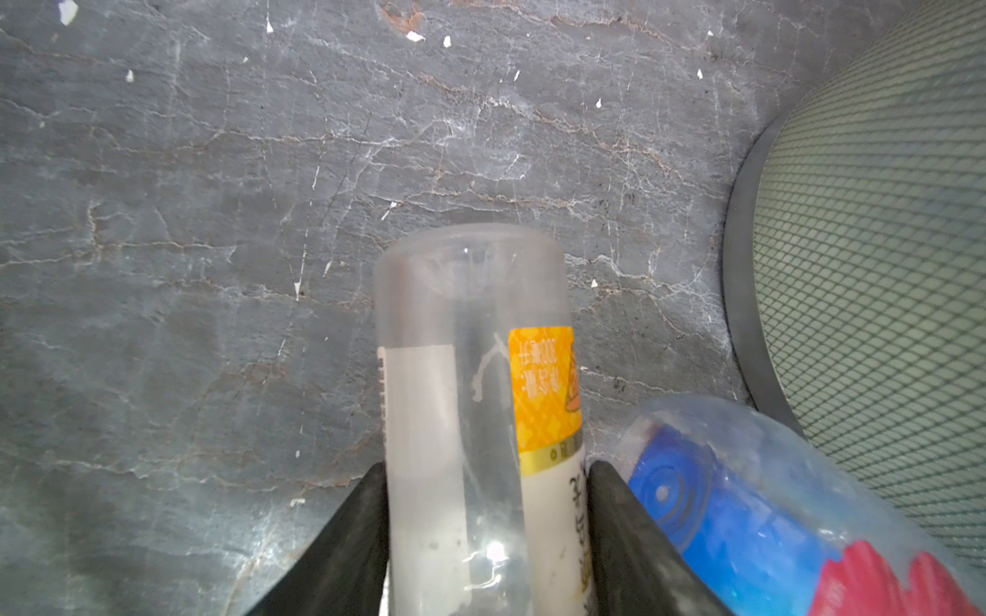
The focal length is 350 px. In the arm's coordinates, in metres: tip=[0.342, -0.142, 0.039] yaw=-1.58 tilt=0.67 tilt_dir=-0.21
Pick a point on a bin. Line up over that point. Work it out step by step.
Bin: pixel (880, 241)
Going straight down, the gripper lands at: (492, 490)
Offset right in the picture ≈ 0.112 m
Offset up in the picture ≈ 0.065 m
Picture right, in the arm's axes = (cos(yaw), sin(yaw)) = (cos(-1.58), sin(-1.58)) = (-0.009, -1.000)
Picture up, in the arm's axes = (-sin(yaw), cos(yaw)) = (1.000, -0.009)
Move = offset right × picture right + offset up × picture up = 0.112 × (-0.009, -1.000) + 0.065 × (1.000, -0.009) = (0.064, -0.113) m
New position = tip + move = (0.342, -0.142) + (0.064, -0.113) = (0.406, -0.255) m
Distance to move = √(0.064² + (-0.113)²) = 0.130 m
Lined up before moving (within 0.02 m)? 0.130 ≥ 0.02, so no
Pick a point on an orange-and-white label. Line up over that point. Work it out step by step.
Orange-and-white label: pixel (546, 396)
Going straight down, the gripper lands at: (492, 490)
Offset right in the picture ≈ 0.007 m
Offset up in the picture ≈ 0.026 m
Picture right, in the arm's axes = (cos(yaw), sin(yaw)) = (cos(-1.58), sin(-1.58)) = (-0.009, -1.000)
Picture up, in the arm's axes = (-sin(yaw), cos(yaw)) = (1.000, -0.009)
Move = offset right × picture right + offset up × picture up = 0.007 × (-0.009, -1.000) + 0.026 × (1.000, -0.009) = (0.026, -0.007) m
New position = tip + move = (0.342, -0.142) + (0.026, -0.007) = (0.368, -0.149) m
Distance to move = √(0.026² + (-0.007)²) = 0.027 m
Lined up before moving (within 0.02 m)? 0.027 ≥ 0.02, so no
